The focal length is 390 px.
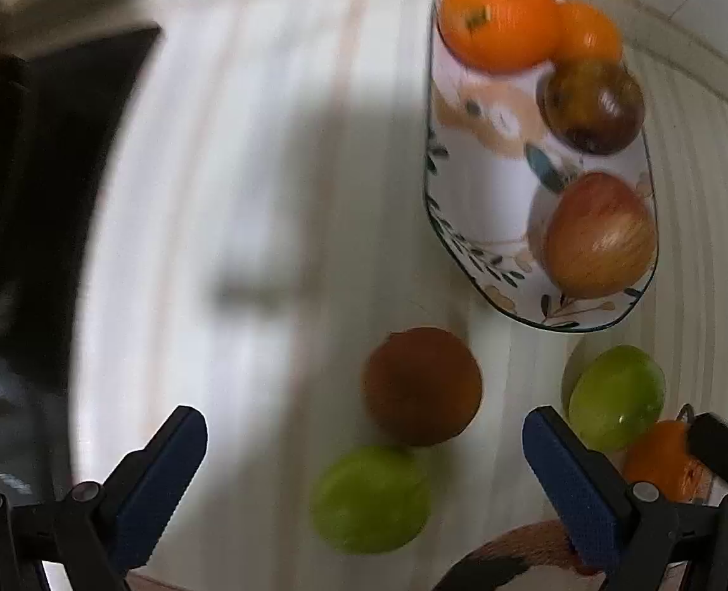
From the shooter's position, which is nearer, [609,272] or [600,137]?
[609,272]

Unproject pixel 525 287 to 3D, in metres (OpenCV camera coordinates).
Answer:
(0.088, -0.004, 0.198)

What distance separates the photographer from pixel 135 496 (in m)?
0.06

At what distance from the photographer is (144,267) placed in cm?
20.3

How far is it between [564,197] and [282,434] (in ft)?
0.62

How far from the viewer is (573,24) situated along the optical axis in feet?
0.60

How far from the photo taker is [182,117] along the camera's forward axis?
0.22 meters

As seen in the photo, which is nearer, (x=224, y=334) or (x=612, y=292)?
(x=612, y=292)

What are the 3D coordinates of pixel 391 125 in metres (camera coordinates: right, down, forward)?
(0.017, -0.103, 0.220)

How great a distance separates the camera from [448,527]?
19.4 cm

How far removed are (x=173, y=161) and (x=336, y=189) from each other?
106mm

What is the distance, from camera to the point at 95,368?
19.5cm

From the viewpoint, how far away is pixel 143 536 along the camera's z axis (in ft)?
0.20

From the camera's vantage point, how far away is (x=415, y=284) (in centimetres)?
21.0

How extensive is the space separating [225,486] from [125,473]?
0.14 metres

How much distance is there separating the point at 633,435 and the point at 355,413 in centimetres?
15.3

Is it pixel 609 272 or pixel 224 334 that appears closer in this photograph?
pixel 609 272

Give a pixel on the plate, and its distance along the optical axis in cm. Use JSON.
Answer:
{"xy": [476, 168], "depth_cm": 21.1}
